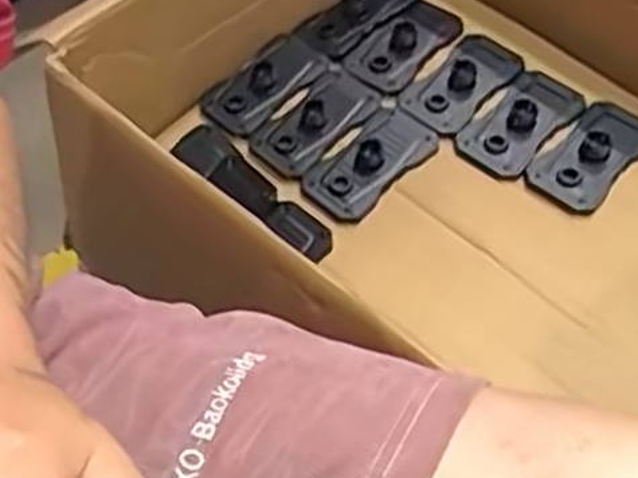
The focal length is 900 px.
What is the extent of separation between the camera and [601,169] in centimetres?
71.9

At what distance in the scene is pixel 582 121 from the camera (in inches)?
29.15

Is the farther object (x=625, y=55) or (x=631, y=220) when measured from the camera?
(x=625, y=55)

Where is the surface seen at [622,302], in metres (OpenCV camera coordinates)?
(0.217, 0.046, 0.656)

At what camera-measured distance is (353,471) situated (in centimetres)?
33.2

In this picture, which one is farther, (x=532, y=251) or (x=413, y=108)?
(x=413, y=108)

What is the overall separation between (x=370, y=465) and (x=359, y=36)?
0.54 m

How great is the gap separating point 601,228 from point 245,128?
0.29 metres

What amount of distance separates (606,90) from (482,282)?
0.22 meters

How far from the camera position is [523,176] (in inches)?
28.27

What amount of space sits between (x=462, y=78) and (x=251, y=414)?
1.535ft

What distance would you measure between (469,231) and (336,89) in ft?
0.60

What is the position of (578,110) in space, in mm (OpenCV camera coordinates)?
(209, -103, 749)

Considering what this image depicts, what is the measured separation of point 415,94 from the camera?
763 millimetres

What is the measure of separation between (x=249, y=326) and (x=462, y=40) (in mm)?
477

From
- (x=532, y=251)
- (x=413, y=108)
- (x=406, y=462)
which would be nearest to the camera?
(x=406, y=462)

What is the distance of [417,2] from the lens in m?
0.85

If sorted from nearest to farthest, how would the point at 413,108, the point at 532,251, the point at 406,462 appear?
the point at 406,462 < the point at 532,251 < the point at 413,108

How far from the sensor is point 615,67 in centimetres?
78.9

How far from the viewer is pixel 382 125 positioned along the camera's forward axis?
75.1 centimetres

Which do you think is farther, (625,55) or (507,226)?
(625,55)

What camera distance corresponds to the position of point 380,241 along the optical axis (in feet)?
2.30

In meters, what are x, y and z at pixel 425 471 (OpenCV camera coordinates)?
(0.038, 0.085, 0.323)
